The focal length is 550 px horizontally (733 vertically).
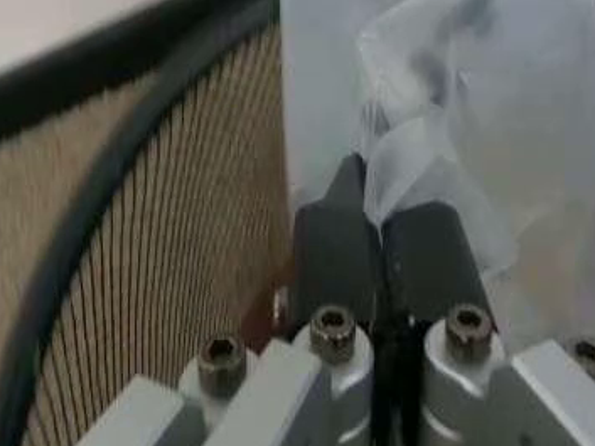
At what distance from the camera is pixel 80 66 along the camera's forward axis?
439 millimetres

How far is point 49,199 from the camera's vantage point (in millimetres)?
435

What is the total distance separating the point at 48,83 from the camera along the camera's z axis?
435 mm

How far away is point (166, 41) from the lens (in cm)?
45.9

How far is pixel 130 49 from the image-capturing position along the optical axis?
0.449 m

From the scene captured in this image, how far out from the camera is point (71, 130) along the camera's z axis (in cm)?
45.4
